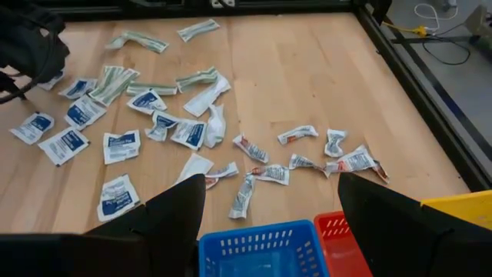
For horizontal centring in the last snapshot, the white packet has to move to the right.
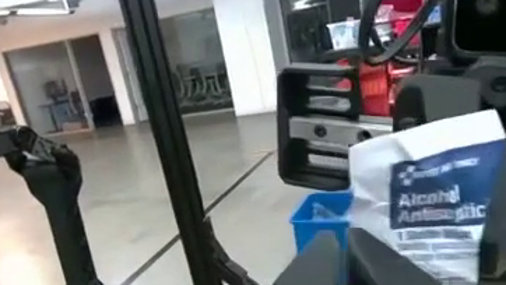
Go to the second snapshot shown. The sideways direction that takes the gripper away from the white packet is left.
